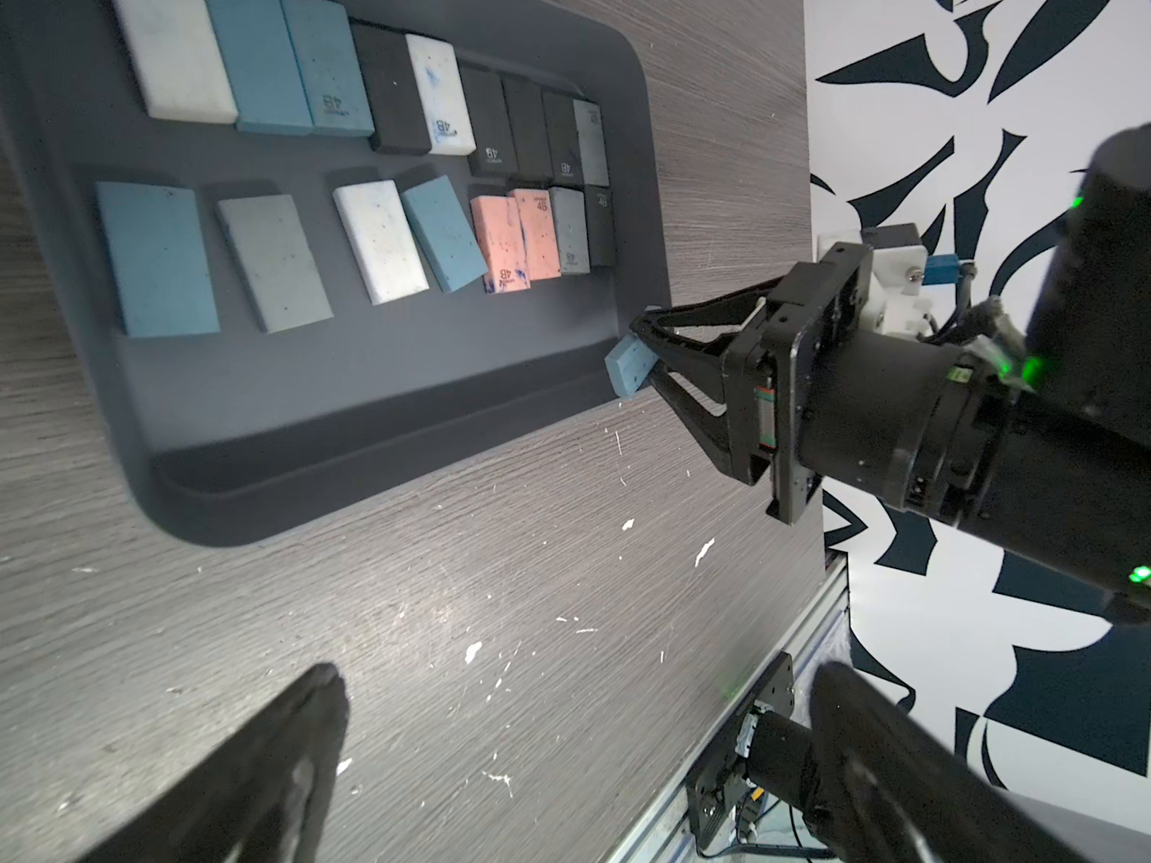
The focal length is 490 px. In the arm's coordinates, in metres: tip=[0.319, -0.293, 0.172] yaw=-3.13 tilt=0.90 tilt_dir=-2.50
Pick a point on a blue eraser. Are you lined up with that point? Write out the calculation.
Blue eraser: at (152, 230)
Going straight down, the gripper lands at: (307, 551)
Offset right in the image ≈ -0.051 m
Offset up in the image ≈ 0.111 m
Image right, in the arm's axes = (cos(yaw), sin(yaw)) = (cos(-3.13), sin(-3.13)) = (-1.000, -0.012)
Image up, in the arm's axes = (-sin(yaw), cos(yaw)) = (0.012, -1.000)
Move = offset right * image right + offset up * image up = -0.051 * (-1.000, -0.012) + 0.111 * (0.012, -1.000) = (0.052, -0.110) m
Target = tip + move = (0.319, -0.293) + (0.052, -0.110) = (0.371, -0.403) m
Distance to move = sqrt(0.052^2 + (-0.110)^2) = 0.122 m
Lined up (within 0.02 m)? 0.122 >= 0.02, so no
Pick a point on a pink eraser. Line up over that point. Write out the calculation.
Pink eraser: at (495, 209)
Going straight down, the gripper lands at: (307, 551)
Offset right in the image ≈ 0.082 m
Offset up in the image ≈ 0.153 m
Image right, in the arm's axes = (cos(yaw), sin(yaw)) = (cos(-3.13), sin(-3.13)) = (-1.000, -0.012)
Image up, in the arm's axes = (-sin(yaw), cos(yaw)) = (0.012, -1.000)
Move = offset right * image right + offset up * image up = 0.082 * (-1.000, -0.012) + 0.153 * (0.012, -1.000) = (-0.080, -0.154) m
Target = tip + move = (0.319, -0.293) + (-0.080, -0.154) = (0.239, -0.447) m
Distance to move = sqrt((-0.080)^2 + (-0.154)^2) = 0.174 m
Lined up already (within 0.02 m)? 0.174 >= 0.02, so no
